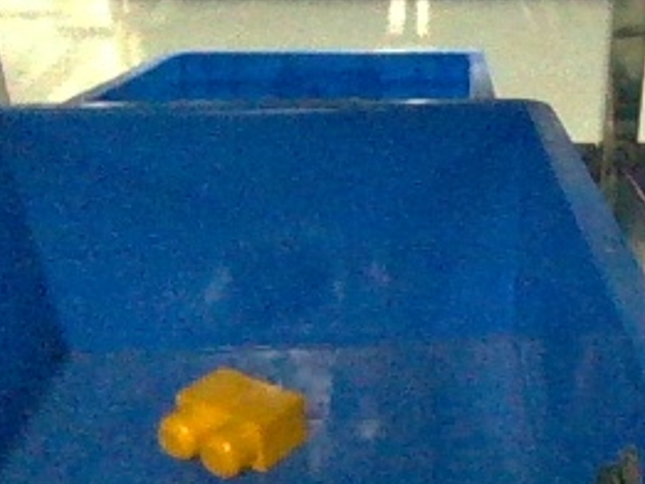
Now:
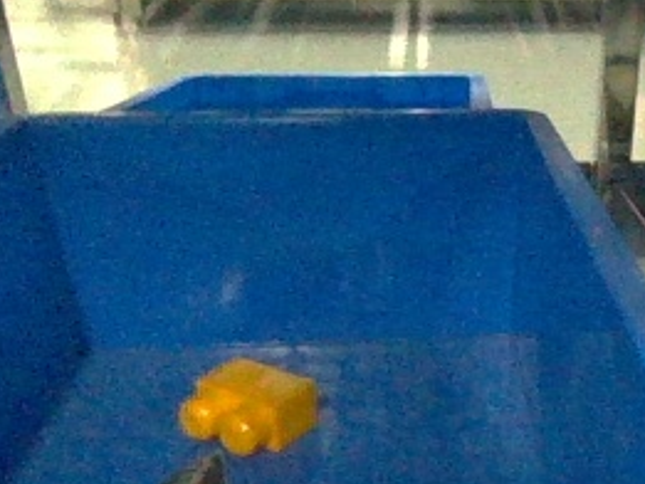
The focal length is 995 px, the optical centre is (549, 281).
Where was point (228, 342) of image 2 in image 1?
[213, 345]
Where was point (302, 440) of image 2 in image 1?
[290, 458]
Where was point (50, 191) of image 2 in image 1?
[21, 186]
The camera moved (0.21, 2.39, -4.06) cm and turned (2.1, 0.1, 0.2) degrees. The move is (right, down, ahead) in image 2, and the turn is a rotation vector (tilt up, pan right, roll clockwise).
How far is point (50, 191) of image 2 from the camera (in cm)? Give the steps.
In image 1: (21, 186)
Lens distortion: small
Corrected for the turn = (21, 186) rotated by (-2.1, -0.1, -0.2) degrees = (20, 224)
Parallax in y = 224 - 191 = 33 px
Pixels from centre = 224 - 281 = -57 px
Depth = (focal length · move down - pixels from centre · move ahead) / parallax = (995 · 2.39 - (-57) · (-4.06)) / 33 = (2378.05 - 231.42) / 33 = 2146.63 / 33 = 65.0 cm
